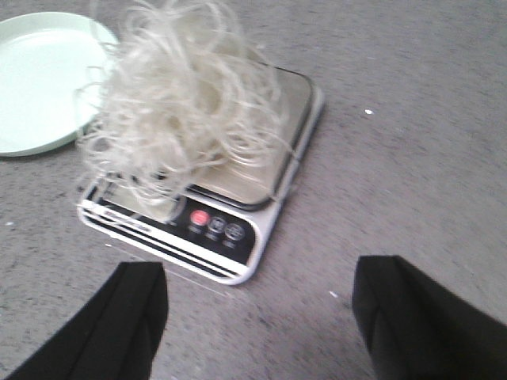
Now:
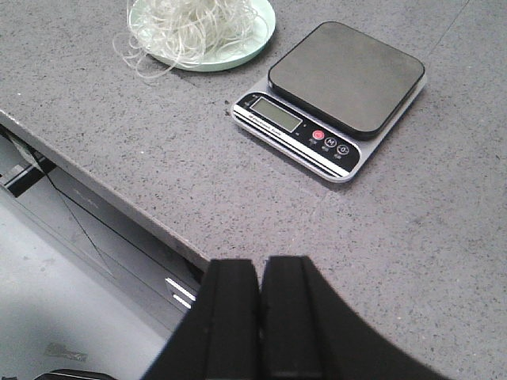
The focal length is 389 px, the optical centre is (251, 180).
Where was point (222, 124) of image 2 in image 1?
[78, 225]
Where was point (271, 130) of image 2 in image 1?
[137, 227]
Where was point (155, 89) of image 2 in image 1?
out of view
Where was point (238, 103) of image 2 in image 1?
[87, 196]
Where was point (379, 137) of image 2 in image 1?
[278, 197]
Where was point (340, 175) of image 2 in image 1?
[237, 274]
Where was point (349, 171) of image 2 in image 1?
[248, 264]
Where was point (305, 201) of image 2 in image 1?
[202, 315]
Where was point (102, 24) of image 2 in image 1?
out of view
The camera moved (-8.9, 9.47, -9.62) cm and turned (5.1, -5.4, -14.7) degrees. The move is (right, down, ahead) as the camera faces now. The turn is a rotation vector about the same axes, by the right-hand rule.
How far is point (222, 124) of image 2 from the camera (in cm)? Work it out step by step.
Same point in image 1: (78, 225)
Lens distortion: small
With the camera's turn undone = (78, 225) rotated by (-5.1, 5.4, 14.7) degrees = (109, 218)
Parallax in x = 109 - 222 = -113 px
Pixels from centre = 109 - 251 = -142 px
Depth = (focal length · move right - pixels from centre · move ahead) / parallax = (389 · (-8.9) - (-142) · (-9.62)) / (-113) = (-3462.1 - 1366.04) / (-113) = -4828.14 / (-113) = 42.7 cm
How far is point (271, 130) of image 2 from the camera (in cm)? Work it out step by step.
Same point in image 1: (137, 227)
Lens distortion: small
With the camera's turn undone = (137, 227) rotated by (-5.1, 5.4, 14.7) degrees = (162, 235)
Parallax in x = 162 - 271 = -109 px
Pixels from centre = 162 - 251 = -89 px
Depth = (focal length · move right - pixels from centre · move ahead) / parallax = (389 · (-8.9) - (-89) · (-9.62)) / (-109) = (-3462.1 - 856.18) / (-109) = -4318.28 / (-109) = 39.6 cm
